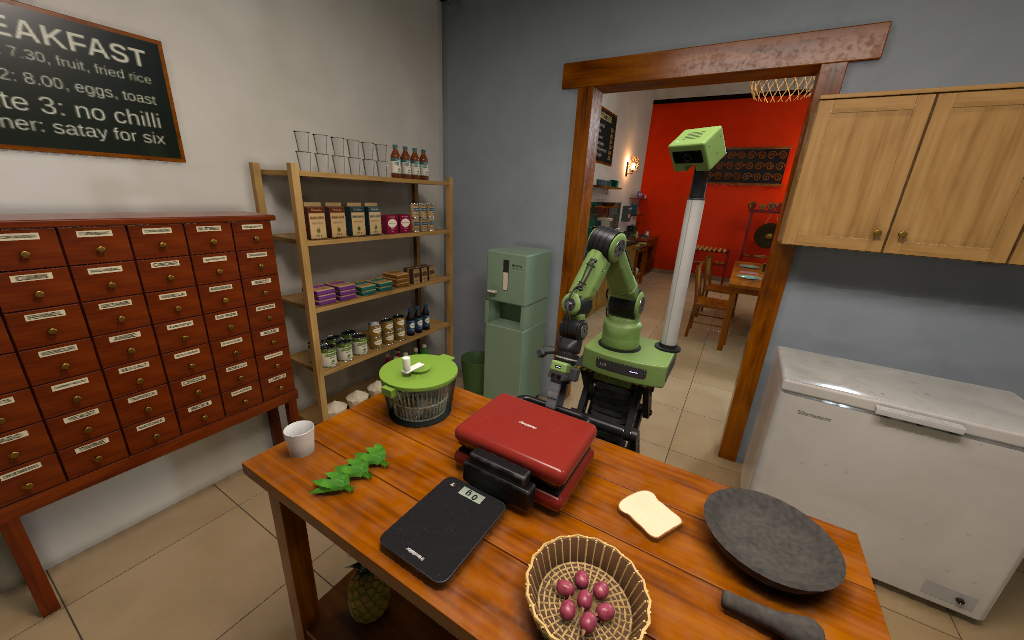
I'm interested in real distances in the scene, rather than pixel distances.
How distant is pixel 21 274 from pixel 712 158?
2.117 metres

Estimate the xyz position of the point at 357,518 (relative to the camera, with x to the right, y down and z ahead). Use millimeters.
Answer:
(-327, 420, 802)

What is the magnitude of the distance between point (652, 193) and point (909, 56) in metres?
6.959

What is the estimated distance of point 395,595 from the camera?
1.222 meters

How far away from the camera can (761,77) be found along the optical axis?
1971 mm

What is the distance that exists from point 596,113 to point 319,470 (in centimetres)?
244.7

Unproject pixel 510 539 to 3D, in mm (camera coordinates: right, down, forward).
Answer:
(-3, 447, 771)

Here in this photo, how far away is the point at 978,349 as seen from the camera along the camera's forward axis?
1729mm

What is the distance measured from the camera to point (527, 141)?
259.6 centimetres

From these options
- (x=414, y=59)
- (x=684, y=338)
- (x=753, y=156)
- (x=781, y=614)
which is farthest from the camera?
(x=753, y=156)

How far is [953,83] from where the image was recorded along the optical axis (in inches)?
62.03

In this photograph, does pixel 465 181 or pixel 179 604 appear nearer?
pixel 179 604

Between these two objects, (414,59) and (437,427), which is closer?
(437,427)

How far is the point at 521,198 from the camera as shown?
2.726 meters

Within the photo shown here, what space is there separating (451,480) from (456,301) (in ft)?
8.130

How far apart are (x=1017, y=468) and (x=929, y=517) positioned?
32.9 centimetres

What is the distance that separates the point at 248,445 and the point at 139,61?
1843 mm

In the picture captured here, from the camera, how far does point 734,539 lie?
773 mm

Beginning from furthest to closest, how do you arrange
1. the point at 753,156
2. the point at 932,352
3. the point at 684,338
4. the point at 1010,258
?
the point at 753,156 → the point at 684,338 → the point at 932,352 → the point at 1010,258

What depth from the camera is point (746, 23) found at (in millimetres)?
1863

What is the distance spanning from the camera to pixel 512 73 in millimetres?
2533

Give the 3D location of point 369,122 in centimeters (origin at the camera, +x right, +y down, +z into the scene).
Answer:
(-89.6, -124.1, 238.1)

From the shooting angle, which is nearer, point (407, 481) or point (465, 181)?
point (407, 481)
